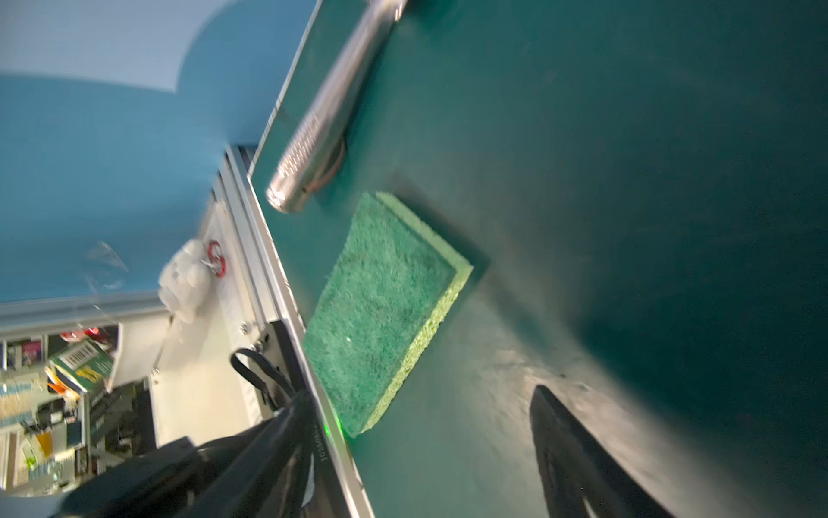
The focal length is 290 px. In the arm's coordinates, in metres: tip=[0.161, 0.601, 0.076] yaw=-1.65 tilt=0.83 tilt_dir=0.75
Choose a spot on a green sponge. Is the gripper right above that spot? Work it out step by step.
Green sponge: at (398, 279)
Going straight down, the gripper lands at: (493, 362)
Gap right in the image ≈ -0.046 m
Gap up in the image ≈ 0.036 m
Image right, in the arm's axes = (cos(yaw), sin(yaw)) = (cos(-1.65), sin(-1.65)) = (-0.079, -0.997)
Image up, in the arm's axes = (-sin(yaw), cos(yaw)) = (0.997, -0.079)
Move = gap right × image right + gap up × image up = -0.046 × (-0.079, -0.997) + 0.036 × (0.997, -0.079) = (0.040, 0.043) m
Target = tip + move = (0.161, 0.601) + (0.040, 0.043) = (0.201, 0.644) m
Length of the move = √(0.040² + 0.043²) = 0.059 m
Lined up (within 0.02 m)? 0.059 ≥ 0.02, so no
